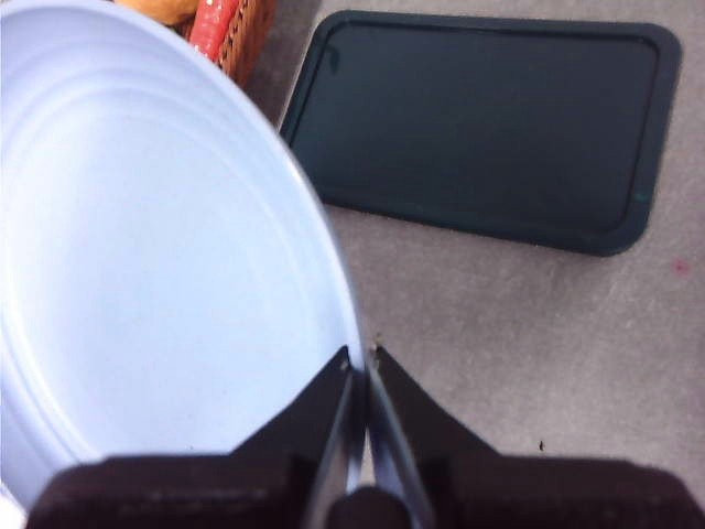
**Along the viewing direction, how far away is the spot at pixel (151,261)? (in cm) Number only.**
17.0

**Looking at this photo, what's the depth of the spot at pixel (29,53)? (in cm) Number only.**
15.0

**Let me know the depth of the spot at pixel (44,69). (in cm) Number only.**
15.4

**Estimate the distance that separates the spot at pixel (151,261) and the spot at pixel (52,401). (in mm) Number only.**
79

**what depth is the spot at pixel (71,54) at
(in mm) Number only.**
148

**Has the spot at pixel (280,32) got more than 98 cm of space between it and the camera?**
No

